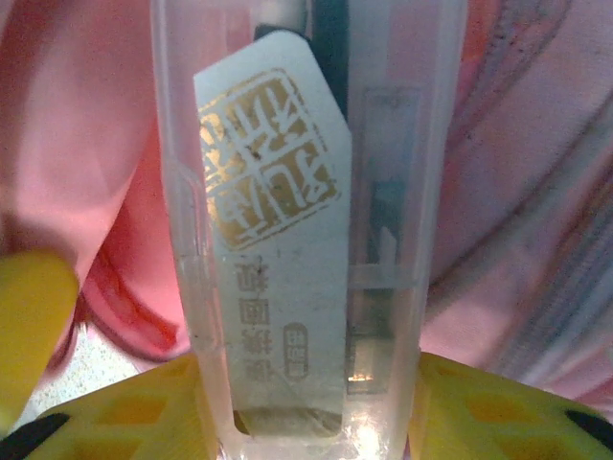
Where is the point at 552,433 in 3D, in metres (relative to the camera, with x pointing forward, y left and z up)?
(0.058, -0.038, -0.031)

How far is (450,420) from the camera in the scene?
0.063 m

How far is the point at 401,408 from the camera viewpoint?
0.277 feet

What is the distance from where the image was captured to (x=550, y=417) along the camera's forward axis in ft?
0.200

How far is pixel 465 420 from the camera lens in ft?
0.200

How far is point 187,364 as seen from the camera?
83mm

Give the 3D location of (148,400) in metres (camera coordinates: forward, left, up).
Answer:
(0.071, 0.030, -0.032)

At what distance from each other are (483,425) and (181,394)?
0.174 feet

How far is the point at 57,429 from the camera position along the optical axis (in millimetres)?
60

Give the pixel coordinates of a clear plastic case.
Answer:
(286, 240)

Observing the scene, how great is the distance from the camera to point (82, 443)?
5.9cm

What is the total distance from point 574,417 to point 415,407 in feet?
0.098

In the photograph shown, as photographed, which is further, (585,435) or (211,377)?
(211,377)

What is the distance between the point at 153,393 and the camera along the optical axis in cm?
7.2

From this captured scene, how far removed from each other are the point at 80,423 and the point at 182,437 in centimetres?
1.7

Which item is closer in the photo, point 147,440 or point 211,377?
point 147,440
